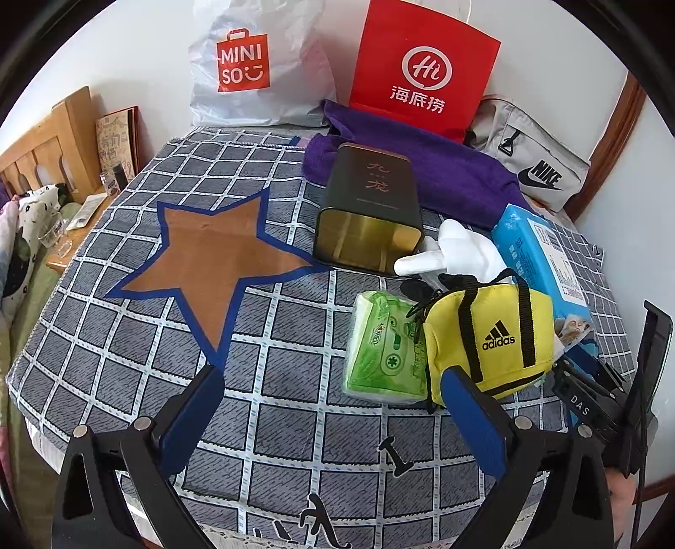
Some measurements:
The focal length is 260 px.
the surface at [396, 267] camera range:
190 millimetres
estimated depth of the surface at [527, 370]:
135 millimetres
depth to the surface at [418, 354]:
154 millimetres
